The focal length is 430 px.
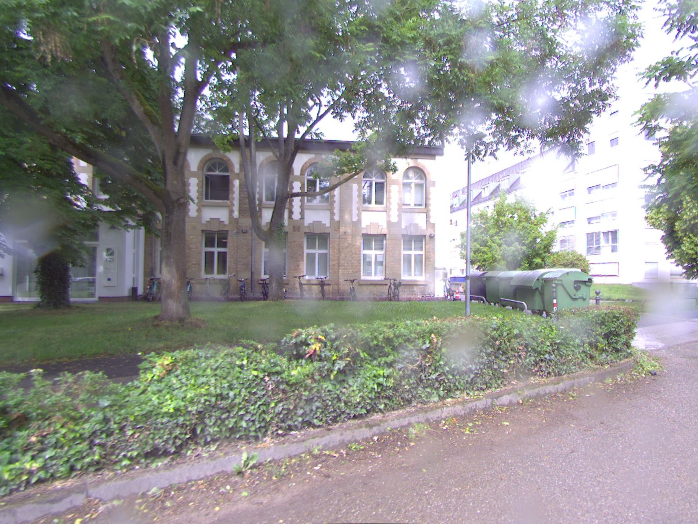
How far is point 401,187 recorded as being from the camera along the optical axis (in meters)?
23.0

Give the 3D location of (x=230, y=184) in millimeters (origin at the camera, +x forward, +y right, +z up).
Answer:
(21607, -5808, 3691)

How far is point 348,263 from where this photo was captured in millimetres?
21896

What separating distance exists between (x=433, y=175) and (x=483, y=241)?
743 inches

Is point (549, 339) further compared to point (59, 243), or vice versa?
point (59, 243)

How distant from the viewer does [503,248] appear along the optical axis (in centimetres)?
3590

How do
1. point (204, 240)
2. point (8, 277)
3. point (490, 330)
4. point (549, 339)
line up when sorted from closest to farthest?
point (490, 330)
point (549, 339)
point (8, 277)
point (204, 240)

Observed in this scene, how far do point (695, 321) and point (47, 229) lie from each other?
17.9 metres

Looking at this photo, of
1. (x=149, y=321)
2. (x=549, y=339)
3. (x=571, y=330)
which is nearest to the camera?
(x=549, y=339)

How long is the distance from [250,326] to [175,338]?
1407mm

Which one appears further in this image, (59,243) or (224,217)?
(224,217)

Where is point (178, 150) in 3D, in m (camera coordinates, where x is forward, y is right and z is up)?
(8.73, -3.38, 2.12)

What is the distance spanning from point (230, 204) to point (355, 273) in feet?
23.1

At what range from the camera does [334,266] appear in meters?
21.9

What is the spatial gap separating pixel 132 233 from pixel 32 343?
15.0 meters

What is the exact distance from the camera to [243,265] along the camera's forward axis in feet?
70.5

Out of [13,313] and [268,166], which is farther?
[268,166]

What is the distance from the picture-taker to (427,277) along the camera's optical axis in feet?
73.1

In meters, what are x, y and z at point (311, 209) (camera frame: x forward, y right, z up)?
(21.93, -1.86, 2.55)

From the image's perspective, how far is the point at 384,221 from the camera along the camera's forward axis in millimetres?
22211

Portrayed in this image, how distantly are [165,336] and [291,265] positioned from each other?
14.6 metres

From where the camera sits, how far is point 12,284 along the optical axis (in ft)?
62.1

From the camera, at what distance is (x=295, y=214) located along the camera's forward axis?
21797 mm
